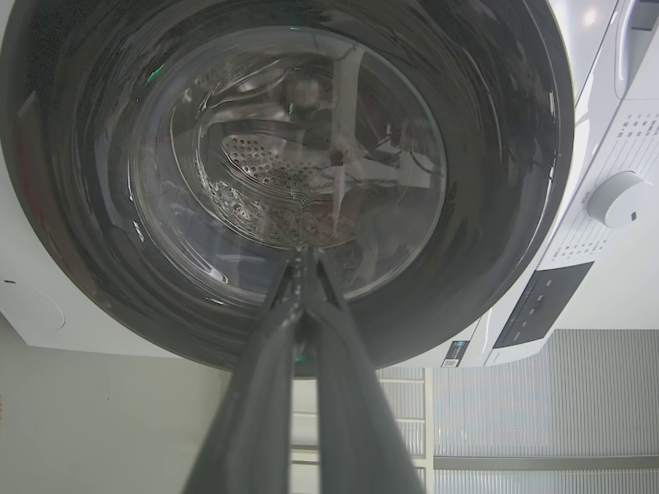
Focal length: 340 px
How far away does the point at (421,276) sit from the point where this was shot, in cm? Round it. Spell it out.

thirty-seven centimetres

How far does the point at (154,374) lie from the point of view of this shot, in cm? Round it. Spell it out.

ninety-six centimetres

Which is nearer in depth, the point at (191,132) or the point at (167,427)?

the point at (191,132)

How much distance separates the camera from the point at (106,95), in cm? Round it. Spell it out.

twenty-six centimetres

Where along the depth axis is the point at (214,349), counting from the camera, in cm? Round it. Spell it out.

forty-two centimetres

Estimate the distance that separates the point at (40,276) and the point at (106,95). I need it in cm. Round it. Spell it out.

thirty-one centimetres

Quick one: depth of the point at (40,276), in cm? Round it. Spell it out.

forty-two centimetres

